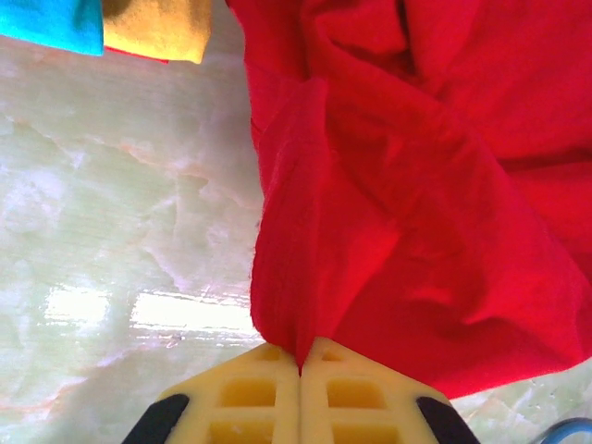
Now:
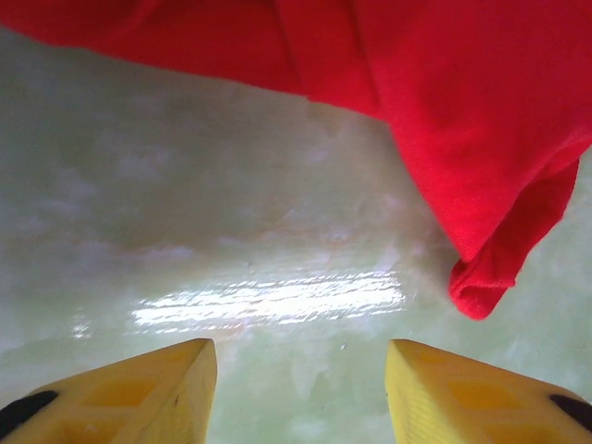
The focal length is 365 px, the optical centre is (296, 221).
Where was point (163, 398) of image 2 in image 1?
on the gripper
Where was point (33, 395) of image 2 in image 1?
on the gripper
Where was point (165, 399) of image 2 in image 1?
on the gripper
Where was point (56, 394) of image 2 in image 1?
on the gripper
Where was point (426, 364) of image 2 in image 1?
on the gripper
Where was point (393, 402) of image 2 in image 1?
on the gripper
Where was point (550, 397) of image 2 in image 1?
on the gripper
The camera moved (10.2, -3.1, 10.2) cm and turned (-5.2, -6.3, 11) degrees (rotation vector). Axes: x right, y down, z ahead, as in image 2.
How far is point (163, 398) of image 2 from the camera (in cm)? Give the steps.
In image 1: it moves with the camera, so can't triangulate
Depth by eye ≈ 6.3 cm
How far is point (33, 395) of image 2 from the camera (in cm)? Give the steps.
In image 1: it moves with the camera, so can't triangulate
Depth by eye ≈ 6.4 cm
